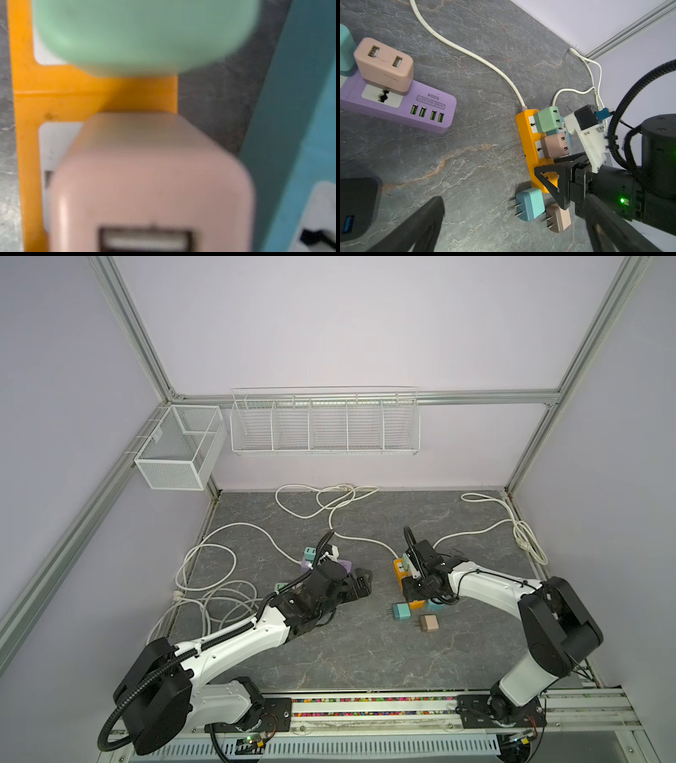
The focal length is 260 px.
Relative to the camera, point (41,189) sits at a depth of 7.3 cm.
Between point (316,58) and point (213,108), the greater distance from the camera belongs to point (213,108).
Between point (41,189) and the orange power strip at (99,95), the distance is 3.3 cm.
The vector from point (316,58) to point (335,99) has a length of 1.3 cm.
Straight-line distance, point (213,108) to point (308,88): 3.2 cm.
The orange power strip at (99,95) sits 7.2 cm from the camera.
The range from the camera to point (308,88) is 8.8 cm.
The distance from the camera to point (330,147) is 8.6 cm.
